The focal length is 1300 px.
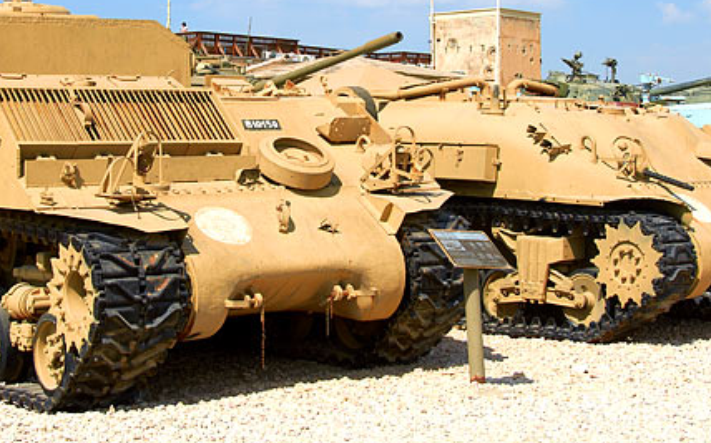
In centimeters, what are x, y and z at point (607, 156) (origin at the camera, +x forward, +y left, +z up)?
(1313, -252, 65)

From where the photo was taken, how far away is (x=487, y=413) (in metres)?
9.06

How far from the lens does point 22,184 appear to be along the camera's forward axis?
906cm

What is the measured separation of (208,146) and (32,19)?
106 inches

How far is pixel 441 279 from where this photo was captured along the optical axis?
1003cm

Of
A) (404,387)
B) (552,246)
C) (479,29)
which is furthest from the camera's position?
(479,29)

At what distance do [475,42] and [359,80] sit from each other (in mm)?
11218

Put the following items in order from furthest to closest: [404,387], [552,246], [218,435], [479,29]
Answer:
[479,29] → [552,246] → [404,387] → [218,435]

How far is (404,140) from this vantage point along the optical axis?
11.2 meters

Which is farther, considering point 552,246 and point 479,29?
point 479,29

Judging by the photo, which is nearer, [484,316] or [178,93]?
[178,93]

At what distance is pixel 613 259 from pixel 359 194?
3524 millimetres

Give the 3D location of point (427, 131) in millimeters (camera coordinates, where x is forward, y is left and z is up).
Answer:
(14248, -789, 981)

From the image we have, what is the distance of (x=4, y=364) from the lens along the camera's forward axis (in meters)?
9.70

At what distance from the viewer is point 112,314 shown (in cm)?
832

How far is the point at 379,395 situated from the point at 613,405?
1707 millimetres

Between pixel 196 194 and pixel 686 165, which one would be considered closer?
pixel 196 194

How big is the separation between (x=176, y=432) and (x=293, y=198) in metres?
2.32

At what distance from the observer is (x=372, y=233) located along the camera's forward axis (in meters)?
9.93

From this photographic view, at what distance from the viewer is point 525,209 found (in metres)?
13.5

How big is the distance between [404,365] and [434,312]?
0.81 metres

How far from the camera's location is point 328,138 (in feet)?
36.6

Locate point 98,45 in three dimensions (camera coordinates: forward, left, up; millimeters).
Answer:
(12004, 2392, 1641)
